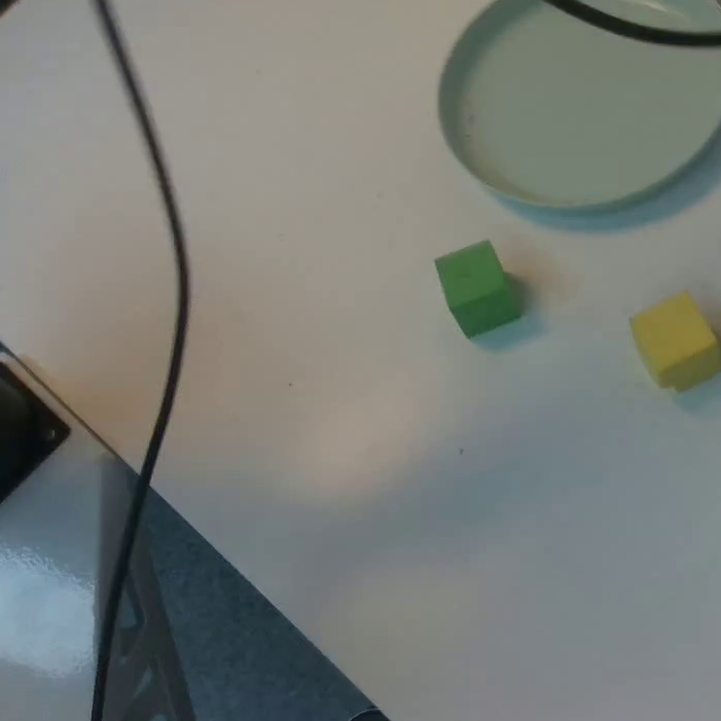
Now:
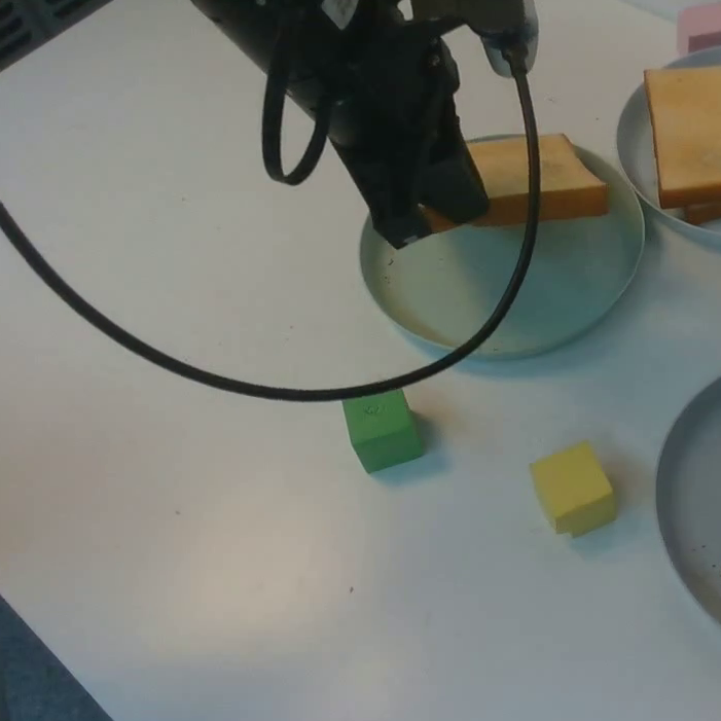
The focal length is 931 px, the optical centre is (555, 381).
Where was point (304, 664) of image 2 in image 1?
[423, 524]
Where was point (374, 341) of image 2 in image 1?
[464, 207]
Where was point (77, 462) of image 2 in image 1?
[189, 343]
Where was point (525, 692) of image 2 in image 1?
[638, 543]
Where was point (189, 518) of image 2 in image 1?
[300, 391]
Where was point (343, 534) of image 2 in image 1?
[448, 399]
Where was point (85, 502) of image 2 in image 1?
[202, 380]
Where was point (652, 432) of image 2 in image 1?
out of view
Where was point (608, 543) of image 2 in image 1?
[714, 395]
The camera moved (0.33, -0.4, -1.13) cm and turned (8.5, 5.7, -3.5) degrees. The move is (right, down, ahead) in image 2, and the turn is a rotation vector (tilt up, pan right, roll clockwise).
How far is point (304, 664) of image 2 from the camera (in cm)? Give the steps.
Same point in image 1: (423, 524)
Lens distortion: small
Corrected for the turn = (423, 524) rotated by (-8.5, -5.7, 3.5) degrees = (307, 662)
Disparity in x = 307 - 304 = 3 px, too small to triangulate
Depth ≈ 48.1 cm
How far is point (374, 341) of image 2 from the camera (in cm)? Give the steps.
Same point in image 1: (464, 207)
Lens distortion: small
Corrected for the turn = (464, 207) rotated by (-8.5, -5.7, 3.5) degrees = (378, 338)
Disparity in x = 378 - 374 = 4 px, too small to triangulate
Depth ≈ 58.9 cm
